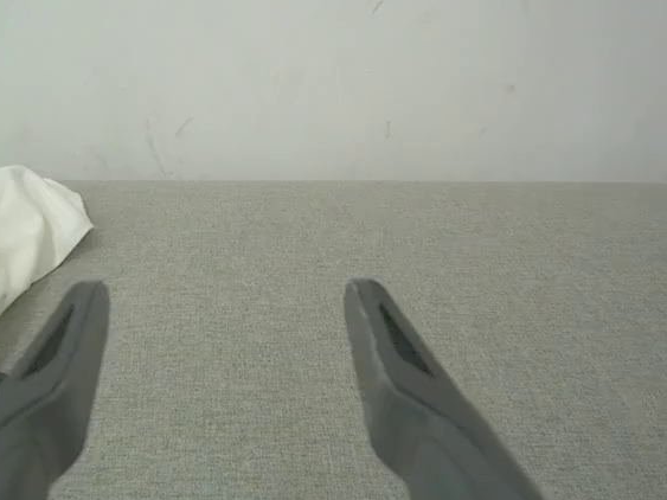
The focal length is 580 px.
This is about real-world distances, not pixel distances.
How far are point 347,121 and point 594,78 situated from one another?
0.859ft

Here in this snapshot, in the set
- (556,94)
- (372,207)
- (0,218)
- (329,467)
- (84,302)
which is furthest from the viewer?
(556,94)

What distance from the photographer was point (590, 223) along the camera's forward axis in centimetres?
46.5

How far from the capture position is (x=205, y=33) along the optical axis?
565 millimetres

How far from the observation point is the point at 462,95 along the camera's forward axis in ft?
2.092

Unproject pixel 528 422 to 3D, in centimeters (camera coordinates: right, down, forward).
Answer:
(8.8, 8.0, 28.9)

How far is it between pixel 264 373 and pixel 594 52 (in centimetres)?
52.2

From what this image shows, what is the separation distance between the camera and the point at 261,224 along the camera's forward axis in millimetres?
423

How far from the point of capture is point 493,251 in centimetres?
41.2

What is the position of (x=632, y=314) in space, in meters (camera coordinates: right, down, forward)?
(0.170, 0.037, 0.365)

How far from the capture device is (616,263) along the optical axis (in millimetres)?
413

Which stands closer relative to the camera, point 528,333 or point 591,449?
point 591,449

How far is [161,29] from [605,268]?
444 mm

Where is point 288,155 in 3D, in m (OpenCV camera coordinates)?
(-0.053, -0.106, 0.655)

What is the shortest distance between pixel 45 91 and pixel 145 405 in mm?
445

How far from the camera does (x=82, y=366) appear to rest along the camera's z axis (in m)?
0.083

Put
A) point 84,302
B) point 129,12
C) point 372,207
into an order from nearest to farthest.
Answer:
1. point 84,302
2. point 372,207
3. point 129,12

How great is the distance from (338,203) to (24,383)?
39.6 cm

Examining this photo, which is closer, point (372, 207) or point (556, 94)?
point (372, 207)

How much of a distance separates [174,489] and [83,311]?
0.180 metres

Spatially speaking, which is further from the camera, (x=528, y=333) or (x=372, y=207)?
(x=372, y=207)

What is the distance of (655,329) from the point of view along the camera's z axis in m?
0.356

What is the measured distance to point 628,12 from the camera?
1.993ft
